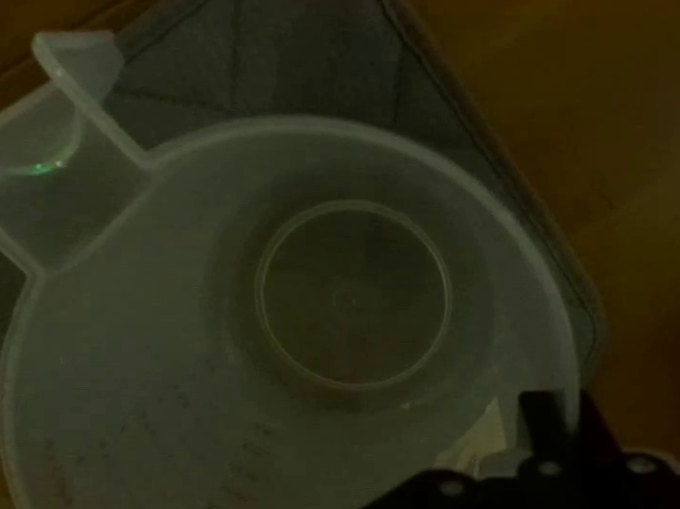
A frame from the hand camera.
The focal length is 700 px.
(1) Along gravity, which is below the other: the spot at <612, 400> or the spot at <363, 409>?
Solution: The one that's lower is the spot at <612, 400>.
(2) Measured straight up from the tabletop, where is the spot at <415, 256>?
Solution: The spot at <415, 256> is 1.6 centimeters above the tabletop.
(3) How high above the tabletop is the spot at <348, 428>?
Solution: Relative to the tabletop, the height of the spot at <348, 428> is 3.2 centimeters.
